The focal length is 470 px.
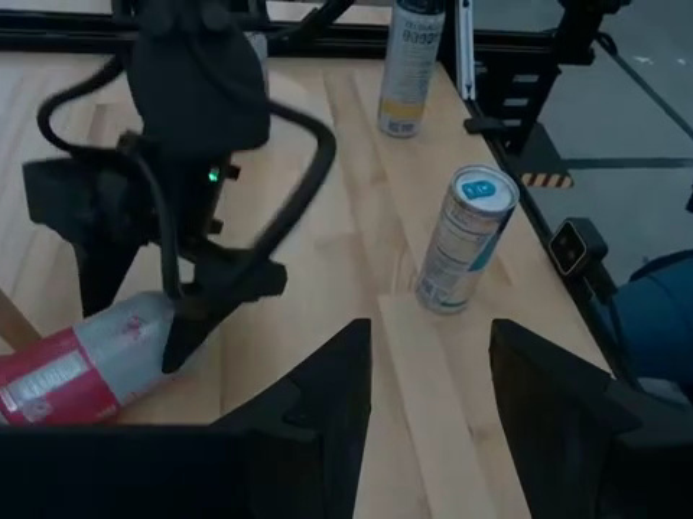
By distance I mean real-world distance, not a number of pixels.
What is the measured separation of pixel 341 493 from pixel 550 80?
881 millimetres

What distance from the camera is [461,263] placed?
1.221ft

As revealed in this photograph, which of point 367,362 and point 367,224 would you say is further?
point 367,224

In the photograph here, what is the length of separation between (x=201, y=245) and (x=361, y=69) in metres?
0.507

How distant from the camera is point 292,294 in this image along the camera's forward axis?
0.434 meters

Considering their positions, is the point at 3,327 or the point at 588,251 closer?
the point at 3,327

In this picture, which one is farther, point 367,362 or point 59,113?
point 59,113

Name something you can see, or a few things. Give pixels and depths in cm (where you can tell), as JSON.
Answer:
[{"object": "looping black cable", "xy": [328, 142]}, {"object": "small green light", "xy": [214, 173], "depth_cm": 30.9}]

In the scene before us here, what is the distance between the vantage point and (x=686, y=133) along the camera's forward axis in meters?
2.406

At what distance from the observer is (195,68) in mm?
232

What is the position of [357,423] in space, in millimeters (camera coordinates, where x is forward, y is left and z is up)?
(85, -2, -30)

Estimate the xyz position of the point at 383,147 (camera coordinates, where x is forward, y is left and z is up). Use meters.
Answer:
(0.588, -0.047, 0.141)

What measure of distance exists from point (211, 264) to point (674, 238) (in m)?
2.156

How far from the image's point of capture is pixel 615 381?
7.0 cm

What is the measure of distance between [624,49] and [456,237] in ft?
11.654

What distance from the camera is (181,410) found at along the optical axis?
36.1 centimetres

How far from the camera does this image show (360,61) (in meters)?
0.723

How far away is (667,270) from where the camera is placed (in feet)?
2.506
